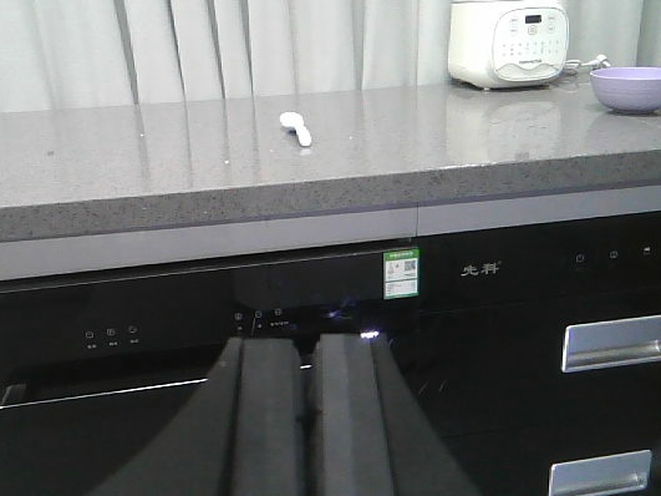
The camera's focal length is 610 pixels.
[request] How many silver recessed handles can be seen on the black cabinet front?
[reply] There are two silver recessed handles.
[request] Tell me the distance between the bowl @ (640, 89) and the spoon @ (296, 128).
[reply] Around 0.501 metres, point to point.
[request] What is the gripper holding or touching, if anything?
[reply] Nothing, as far as can be seen.
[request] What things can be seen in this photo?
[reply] A white rice cooker, a purple bowl and a white spoon on a speckled grey countertop, with black built-in appliances below, a green and white label, silver handles, and the dark gripper in front.
